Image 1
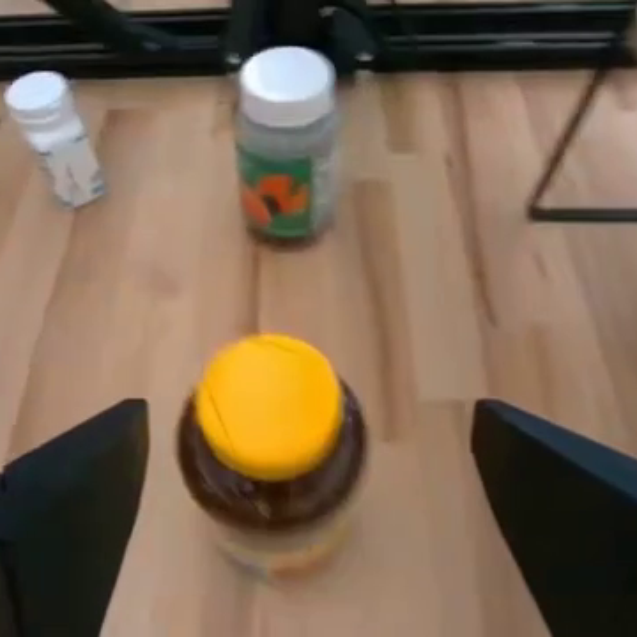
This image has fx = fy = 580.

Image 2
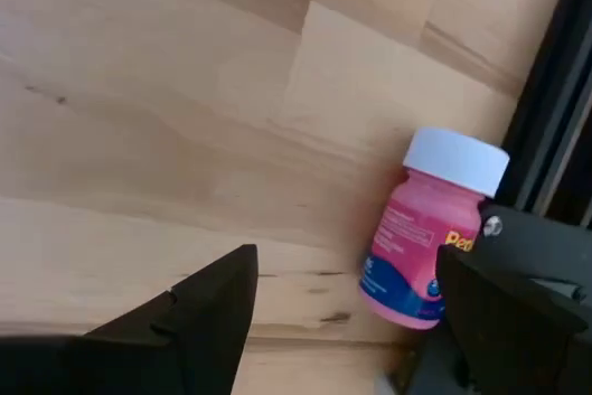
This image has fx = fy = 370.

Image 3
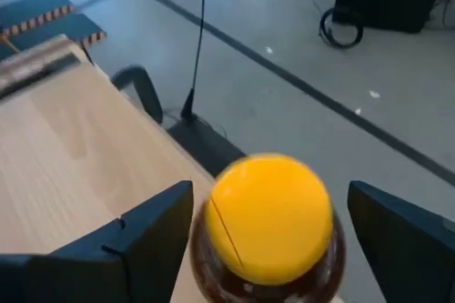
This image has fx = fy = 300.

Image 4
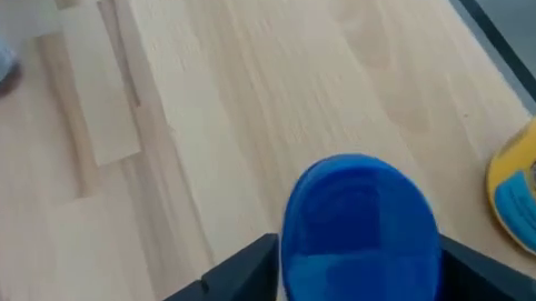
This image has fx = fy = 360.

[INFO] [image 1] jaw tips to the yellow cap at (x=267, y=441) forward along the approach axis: 3in.
